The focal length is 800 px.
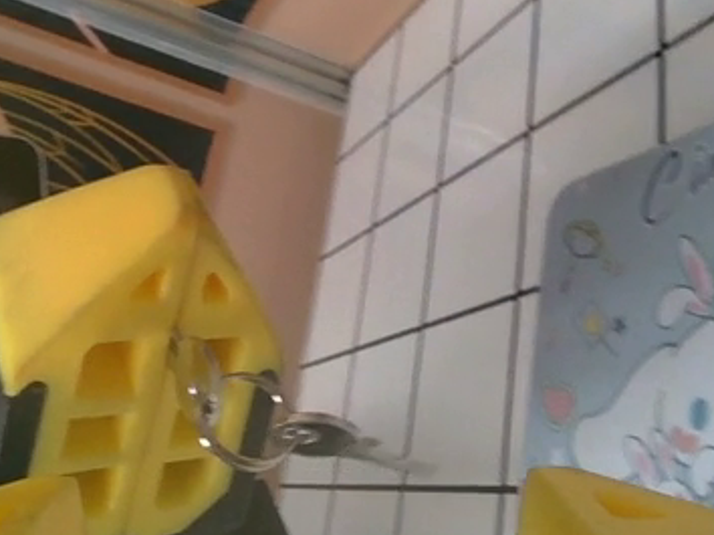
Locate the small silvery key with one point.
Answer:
[345,437]

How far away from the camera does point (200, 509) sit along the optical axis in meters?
0.145

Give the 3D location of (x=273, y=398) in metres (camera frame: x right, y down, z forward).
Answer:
(-0.015, 0.023, 0.141)

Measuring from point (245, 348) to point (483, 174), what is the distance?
38.9 centimetres

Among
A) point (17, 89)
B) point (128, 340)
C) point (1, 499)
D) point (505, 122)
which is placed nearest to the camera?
point (1, 499)

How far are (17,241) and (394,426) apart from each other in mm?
417

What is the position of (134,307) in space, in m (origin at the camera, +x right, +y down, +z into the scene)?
(-0.034, 0.006, 0.119)

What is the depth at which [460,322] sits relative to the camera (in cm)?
48.1

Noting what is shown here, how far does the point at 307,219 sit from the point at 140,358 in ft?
2.211

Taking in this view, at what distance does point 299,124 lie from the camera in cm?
85.2

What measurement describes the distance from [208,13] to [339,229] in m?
0.278

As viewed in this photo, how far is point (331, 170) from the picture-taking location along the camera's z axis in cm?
77.6

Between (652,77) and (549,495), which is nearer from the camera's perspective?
(549,495)

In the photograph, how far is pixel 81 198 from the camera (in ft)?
0.412

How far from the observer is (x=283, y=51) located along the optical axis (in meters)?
0.829

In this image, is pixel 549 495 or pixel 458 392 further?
pixel 458 392

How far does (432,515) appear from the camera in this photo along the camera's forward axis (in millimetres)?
452

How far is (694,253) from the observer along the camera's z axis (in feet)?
0.751
